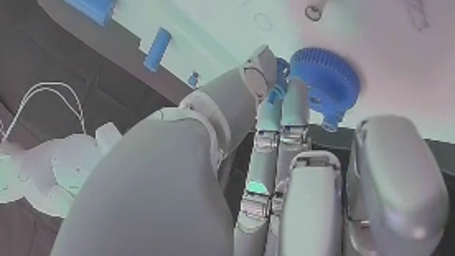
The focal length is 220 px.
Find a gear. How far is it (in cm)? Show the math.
Position in the image: (322, 75)
Edges: (305, 49), (349, 109)
Apparent span = √((349 - 305)² + (109 - 49)²) = 74 px
True span ≈ 4.6 cm
Depth = focal length · true span / apparent span = 220 · 4.6 / 74 = 13.7 cm
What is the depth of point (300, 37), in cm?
13.7
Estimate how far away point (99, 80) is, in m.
1.120
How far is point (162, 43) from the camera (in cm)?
22.4
